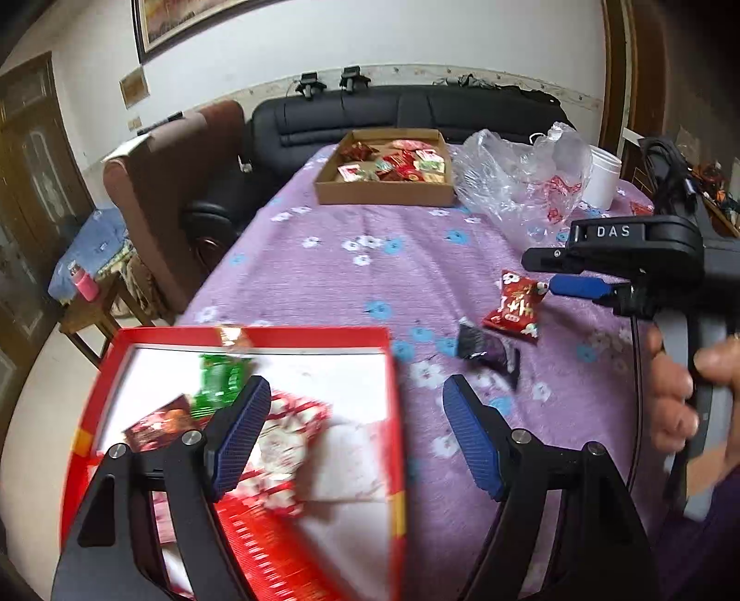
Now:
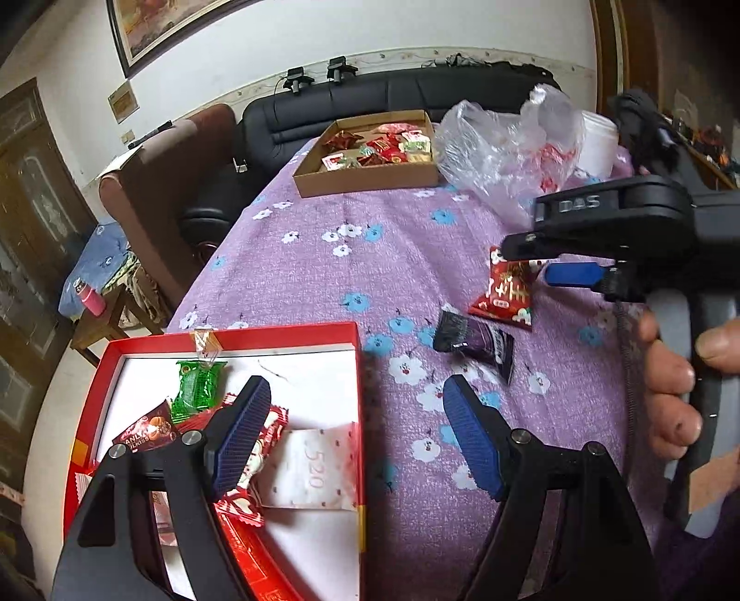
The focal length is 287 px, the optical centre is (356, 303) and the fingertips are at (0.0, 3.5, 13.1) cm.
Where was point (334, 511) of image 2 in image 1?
[368, 502]
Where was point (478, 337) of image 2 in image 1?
[492, 348]
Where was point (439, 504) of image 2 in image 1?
[459, 495]
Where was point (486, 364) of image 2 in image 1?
[498, 372]
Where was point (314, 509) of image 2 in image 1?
[349, 501]
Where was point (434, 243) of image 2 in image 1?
[448, 261]
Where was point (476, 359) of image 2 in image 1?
[490, 368]
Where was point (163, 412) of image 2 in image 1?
[182, 405]
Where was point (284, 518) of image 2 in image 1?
[320, 510]
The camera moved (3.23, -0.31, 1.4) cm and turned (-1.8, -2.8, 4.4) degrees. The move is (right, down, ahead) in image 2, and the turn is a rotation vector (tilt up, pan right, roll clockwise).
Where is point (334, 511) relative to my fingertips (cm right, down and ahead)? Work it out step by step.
Match in image 1: (368, 502)
Lens distortion: too large to triangulate
Depth by eye: about 12.7 cm
Right of the camera: about -1.2 cm
Down from the camera: about 11.5 cm
From the fingertips = (right, down, depth) - fingertips = (-1.2, 11.5, 12.7) - (0.0, 3.5, 13.1) = (-1.2, 8.0, -0.4) cm
If I closed now, would that point be between the fingertips? no
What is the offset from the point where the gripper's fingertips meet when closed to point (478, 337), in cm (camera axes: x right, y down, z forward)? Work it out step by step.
Match in image 1: (492, 348)
Lens distortion: too large to triangulate
Depth by eye: about 16.9 cm
Right of the camera: about 7.8 cm
Down from the camera: about 2.2 cm
From the fingertips = (right, down, depth) - fingertips = (7.8, 2.2, 16.9) - (0.0, 3.5, 13.1) = (7.8, -1.3, 3.8) cm
If I closed now, would that point be between the fingertips? no
